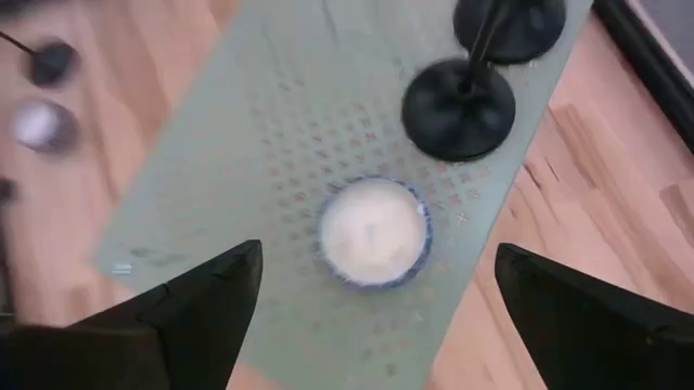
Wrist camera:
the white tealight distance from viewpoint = 18cm
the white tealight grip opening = 6cm
